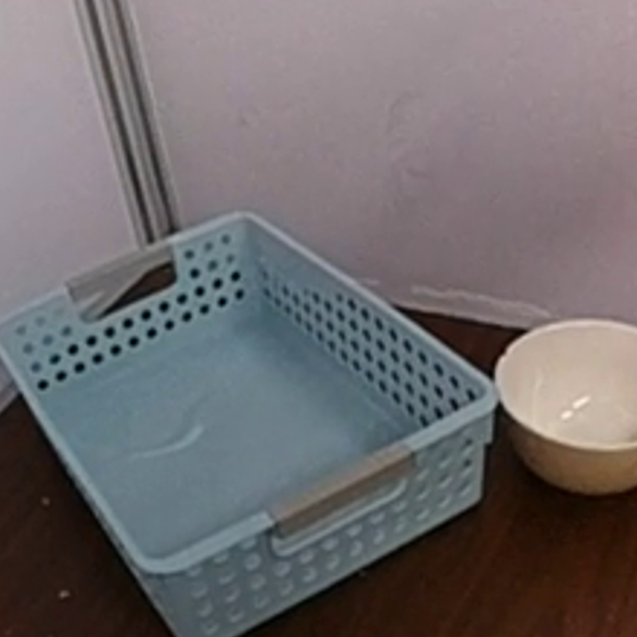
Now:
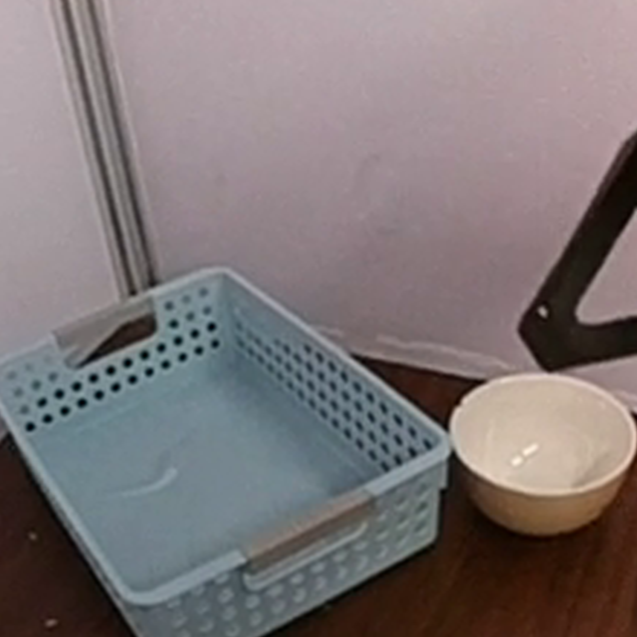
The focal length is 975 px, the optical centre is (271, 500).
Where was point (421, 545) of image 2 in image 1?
[465, 506]
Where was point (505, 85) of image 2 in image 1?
[545, 14]
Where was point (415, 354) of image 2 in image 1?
[452, 304]
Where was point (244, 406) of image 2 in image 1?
[272, 360]
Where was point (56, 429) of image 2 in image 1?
[70, 387]
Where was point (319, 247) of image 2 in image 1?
[349, 192]
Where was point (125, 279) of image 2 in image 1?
[145, 231]
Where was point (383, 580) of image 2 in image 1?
[424, 544]
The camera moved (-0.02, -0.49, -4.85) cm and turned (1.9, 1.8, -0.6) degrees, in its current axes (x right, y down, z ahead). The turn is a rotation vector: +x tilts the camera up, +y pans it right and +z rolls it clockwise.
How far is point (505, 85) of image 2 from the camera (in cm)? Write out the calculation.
Same point in image 1: (545, 14)
Lens distortion: too large to triangulate
Depth by eye ≈ 63.5 cm
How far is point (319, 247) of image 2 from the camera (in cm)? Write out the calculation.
Same point in image 1: (349, 192)
Lens distortion: too large to triangulate
Depth by eye ≈ 80.1 cm
